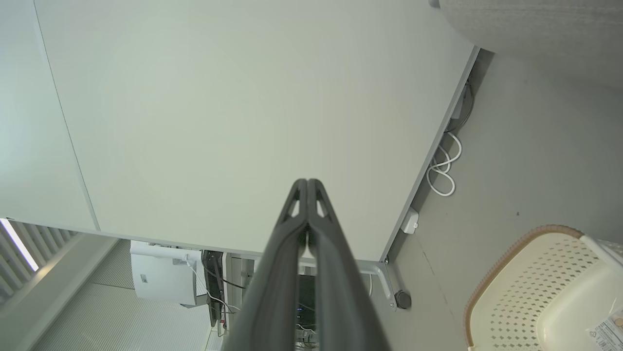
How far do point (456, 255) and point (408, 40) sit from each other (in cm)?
61.8

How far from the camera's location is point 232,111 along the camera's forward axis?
693 millimetres

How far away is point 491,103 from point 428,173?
0.321 meters

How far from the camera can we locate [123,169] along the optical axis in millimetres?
784

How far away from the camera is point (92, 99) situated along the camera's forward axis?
659mm

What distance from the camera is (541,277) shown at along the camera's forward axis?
1.245ft

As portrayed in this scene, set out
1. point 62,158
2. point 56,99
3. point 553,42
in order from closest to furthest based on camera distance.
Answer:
point 553,42 < point 56,99 < point 62,158

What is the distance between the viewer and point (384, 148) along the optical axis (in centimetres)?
75.8

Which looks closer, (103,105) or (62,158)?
(103,105)

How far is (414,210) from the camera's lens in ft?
3.085

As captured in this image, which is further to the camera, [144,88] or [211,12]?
[144,88]

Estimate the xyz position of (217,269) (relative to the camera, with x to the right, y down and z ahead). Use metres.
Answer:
(-0.396, 0.416, 1.028)

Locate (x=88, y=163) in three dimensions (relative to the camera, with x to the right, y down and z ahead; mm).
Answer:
(-737, -35, 768)

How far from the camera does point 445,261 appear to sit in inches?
28.76

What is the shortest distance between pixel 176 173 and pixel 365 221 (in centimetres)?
69.5

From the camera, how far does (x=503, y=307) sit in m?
0.416

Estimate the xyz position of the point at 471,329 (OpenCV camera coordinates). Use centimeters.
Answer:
(29.9, 28.6, 41.8)

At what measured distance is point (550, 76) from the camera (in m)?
0.472

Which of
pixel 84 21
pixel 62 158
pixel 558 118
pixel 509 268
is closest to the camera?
pixel 509 268

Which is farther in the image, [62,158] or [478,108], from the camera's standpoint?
[62,158]

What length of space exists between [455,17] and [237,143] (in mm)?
612

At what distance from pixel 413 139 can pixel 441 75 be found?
0.637 ft

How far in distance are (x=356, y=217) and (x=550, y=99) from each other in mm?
632
